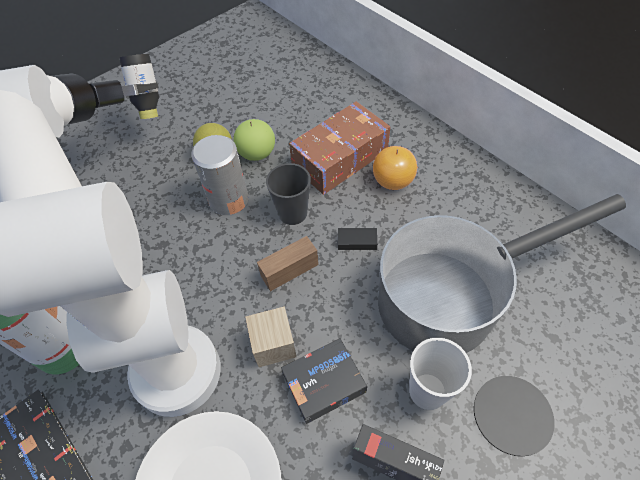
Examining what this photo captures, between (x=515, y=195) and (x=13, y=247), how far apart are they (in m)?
0.709

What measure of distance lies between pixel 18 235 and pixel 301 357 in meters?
0.382

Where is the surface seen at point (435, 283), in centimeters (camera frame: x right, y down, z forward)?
(16.8, 6.3, 71.2)

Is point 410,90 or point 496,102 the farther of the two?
point 410,90

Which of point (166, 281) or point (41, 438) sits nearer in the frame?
point (166, 281)

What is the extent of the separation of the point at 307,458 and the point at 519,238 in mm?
387

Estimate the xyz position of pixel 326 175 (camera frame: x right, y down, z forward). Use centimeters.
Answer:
(1.0, -10.3, 78.0)

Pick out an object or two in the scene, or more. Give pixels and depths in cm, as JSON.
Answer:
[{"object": "block", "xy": [288, 263], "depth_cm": 69.5}, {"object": "box", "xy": [395, 456], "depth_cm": 52.6}]

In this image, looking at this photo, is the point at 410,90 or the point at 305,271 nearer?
the point at 305,271

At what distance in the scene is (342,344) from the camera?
25.22 inches

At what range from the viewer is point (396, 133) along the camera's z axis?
2.906 ft

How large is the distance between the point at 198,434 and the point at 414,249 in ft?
1.270

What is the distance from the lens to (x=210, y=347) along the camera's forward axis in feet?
2.093

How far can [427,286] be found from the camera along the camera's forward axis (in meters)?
0.710

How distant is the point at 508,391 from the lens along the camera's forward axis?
2.046 feet

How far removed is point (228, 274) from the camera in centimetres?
73.7

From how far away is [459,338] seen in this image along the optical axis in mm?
593

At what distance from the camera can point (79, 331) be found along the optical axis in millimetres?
464
